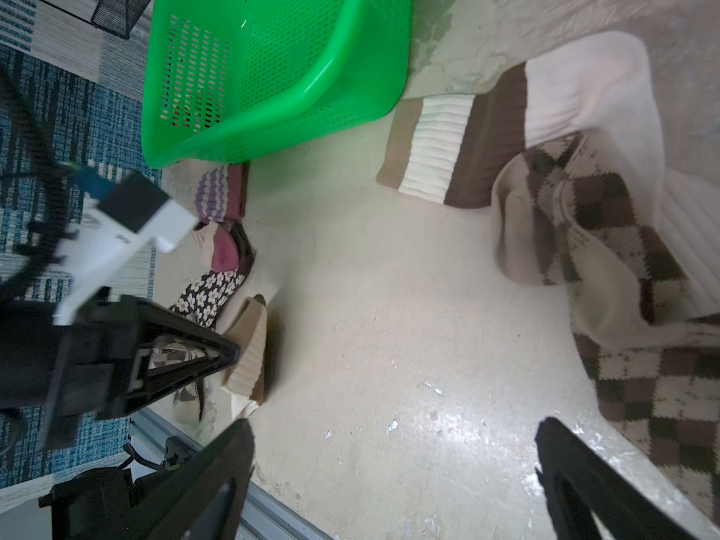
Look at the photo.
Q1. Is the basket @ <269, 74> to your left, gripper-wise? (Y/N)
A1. Y

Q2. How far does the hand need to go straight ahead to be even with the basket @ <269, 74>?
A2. 0.390 meters

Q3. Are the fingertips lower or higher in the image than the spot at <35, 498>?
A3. higher

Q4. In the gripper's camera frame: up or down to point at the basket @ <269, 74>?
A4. up

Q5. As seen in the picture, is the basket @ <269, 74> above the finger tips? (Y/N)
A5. Y

